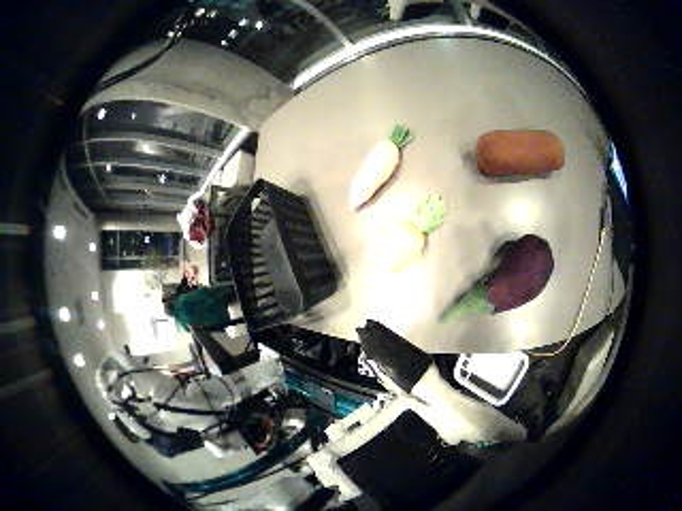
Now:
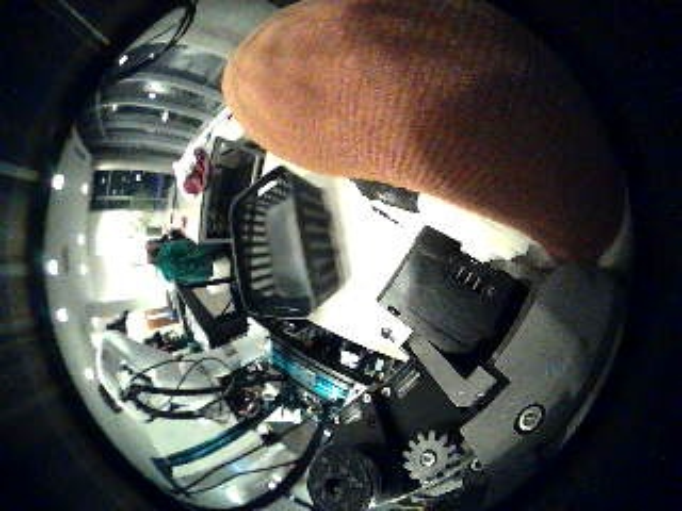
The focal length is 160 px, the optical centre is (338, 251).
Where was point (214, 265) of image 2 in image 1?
[229, 307]
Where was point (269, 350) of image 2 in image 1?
[282, 374]
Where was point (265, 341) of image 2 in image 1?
[277, 366]
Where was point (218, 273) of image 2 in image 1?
[234, 314]
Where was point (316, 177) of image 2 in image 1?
[296, 188]
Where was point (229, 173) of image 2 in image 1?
[231, 220]
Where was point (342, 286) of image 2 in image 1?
[340, 282]
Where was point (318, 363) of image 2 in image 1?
[333, 377]
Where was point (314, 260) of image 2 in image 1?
[300, 254]
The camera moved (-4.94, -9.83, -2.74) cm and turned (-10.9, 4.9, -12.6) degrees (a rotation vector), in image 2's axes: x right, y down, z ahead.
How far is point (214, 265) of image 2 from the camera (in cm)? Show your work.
Same point in image 1: (229, 307)
Lens distortion: too large to triangulate
Depth by eye ≈ 173.0 cm
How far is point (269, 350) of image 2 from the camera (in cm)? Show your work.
Same point in image 1: (282, 374)
Lens distortion: too large to triangulate
Depth by eye ≈ 52.1 cm
